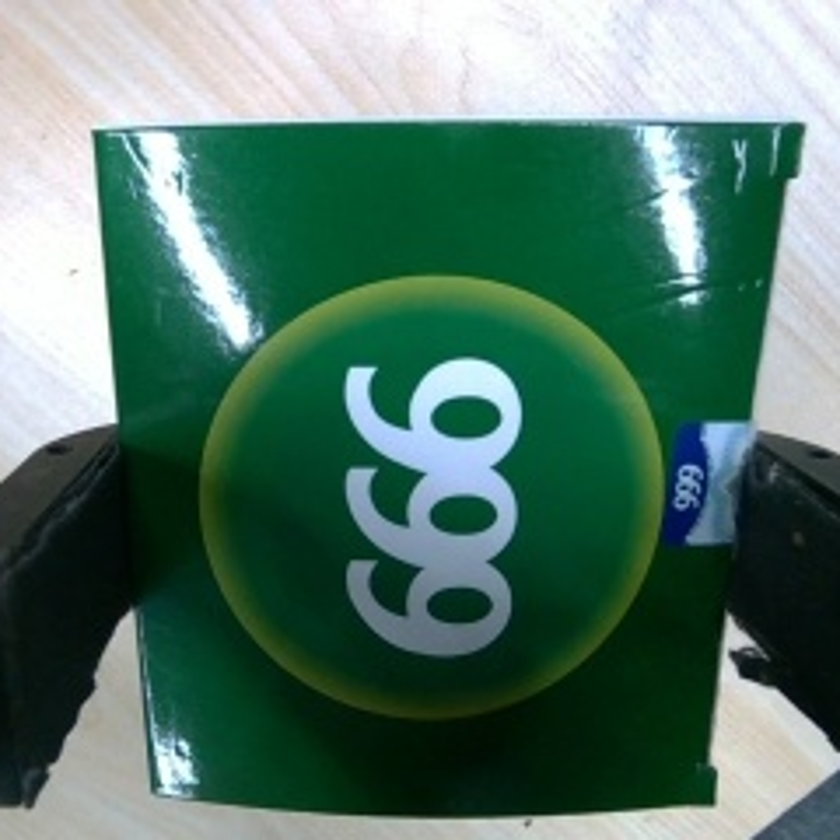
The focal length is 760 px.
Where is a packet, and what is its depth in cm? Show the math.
Location: (435, 306)
Endpoints: (127, 469), (736, 469)
Span in the image = 736 - 127 = 609 px
Physical span ≈ 6.8 cm
Distance = focal length · physical span / span in the image = 760 · 6.8 / 609 = 8.5 cm
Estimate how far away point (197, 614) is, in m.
0.090
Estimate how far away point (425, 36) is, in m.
0.167
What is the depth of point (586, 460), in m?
0.083
